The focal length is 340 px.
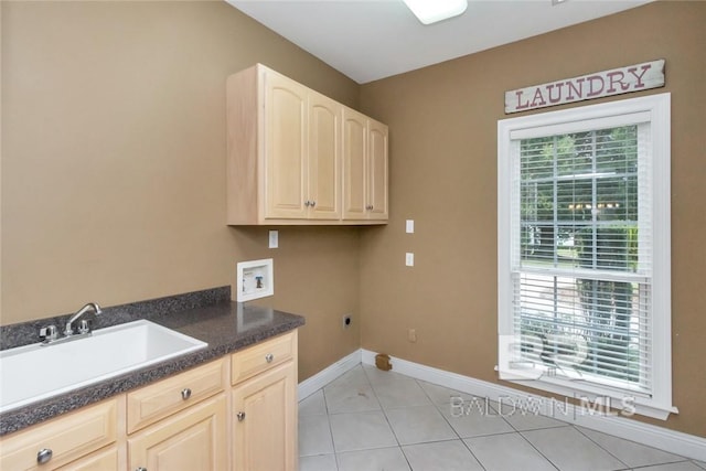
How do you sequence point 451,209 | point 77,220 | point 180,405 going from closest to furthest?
point 180,405, point 77,220, point 451,209

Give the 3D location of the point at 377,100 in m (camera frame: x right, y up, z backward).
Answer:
(0.23, 1.24, -3.12)

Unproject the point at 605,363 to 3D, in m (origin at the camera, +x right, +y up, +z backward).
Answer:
(1.64, -0.83, -2.21)

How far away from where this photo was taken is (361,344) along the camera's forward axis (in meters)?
3.28

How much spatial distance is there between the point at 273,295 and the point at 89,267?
3.57 feet

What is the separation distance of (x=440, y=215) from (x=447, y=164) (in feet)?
1.36

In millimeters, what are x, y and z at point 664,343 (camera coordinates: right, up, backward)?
(1842, -639, -2008)

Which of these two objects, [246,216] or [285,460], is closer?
[285,460]

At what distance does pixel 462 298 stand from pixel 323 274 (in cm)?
114

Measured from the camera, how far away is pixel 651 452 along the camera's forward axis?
2008 millimetres

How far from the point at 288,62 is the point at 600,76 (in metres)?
2.07

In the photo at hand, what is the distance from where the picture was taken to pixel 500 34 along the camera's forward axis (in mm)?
2373

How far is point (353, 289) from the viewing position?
3186mm

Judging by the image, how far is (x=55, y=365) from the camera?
4.22ft

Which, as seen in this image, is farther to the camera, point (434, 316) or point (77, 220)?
point (434, 316)

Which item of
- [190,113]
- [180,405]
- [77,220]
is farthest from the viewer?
[190,113]

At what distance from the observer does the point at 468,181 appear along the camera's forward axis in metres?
2.67

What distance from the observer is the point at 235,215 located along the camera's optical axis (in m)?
1.99

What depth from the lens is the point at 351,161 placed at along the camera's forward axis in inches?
99.4

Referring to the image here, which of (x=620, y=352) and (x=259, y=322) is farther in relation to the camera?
(x=620, y=352)

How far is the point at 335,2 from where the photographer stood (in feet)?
6.68

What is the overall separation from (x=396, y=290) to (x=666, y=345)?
1811mm

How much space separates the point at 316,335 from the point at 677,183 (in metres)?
2.58
